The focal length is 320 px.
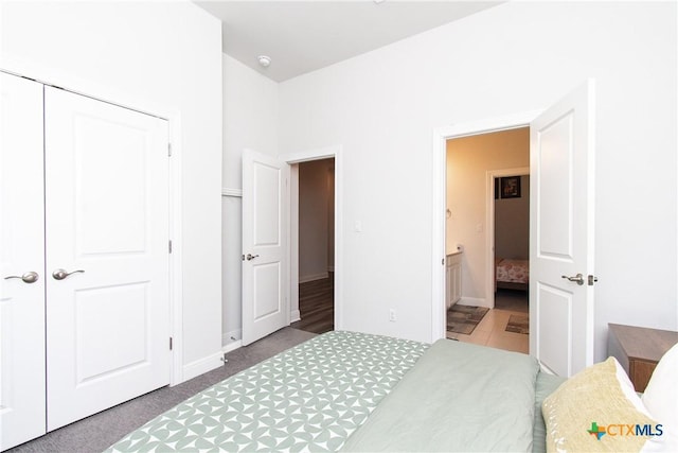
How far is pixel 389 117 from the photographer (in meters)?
3.08

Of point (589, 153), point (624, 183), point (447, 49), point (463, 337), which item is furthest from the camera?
point (463, 337)

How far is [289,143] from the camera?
3766 mm

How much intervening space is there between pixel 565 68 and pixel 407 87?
3.99ft

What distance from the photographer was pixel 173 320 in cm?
242

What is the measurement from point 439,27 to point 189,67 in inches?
84.7

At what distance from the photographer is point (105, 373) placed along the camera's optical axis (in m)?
2.08

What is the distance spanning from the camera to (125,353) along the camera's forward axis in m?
2.17

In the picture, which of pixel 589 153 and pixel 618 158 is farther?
pixel 618 158

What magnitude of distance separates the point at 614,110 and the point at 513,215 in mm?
4940

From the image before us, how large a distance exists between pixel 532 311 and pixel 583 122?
4.52 feet

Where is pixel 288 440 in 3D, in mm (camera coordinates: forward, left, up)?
(922, 146, -619)

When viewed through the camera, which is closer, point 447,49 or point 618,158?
point 618,158

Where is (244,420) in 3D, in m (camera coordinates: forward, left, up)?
(1.02, 0.30, -0.62)

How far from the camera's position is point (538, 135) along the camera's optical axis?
2.30 metres

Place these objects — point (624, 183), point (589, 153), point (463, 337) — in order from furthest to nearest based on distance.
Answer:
1. point (463, 337)
2. point (624, 183)
3. point (589, 153)

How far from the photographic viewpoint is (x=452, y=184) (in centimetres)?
501

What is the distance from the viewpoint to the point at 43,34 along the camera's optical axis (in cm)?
182

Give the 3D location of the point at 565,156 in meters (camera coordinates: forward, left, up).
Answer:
(1.98, -1.41, 0.43)

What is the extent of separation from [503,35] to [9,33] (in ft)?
10.5

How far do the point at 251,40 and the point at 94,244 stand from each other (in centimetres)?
223

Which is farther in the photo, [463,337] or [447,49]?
[463,337]

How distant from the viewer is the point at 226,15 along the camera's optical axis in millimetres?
2660
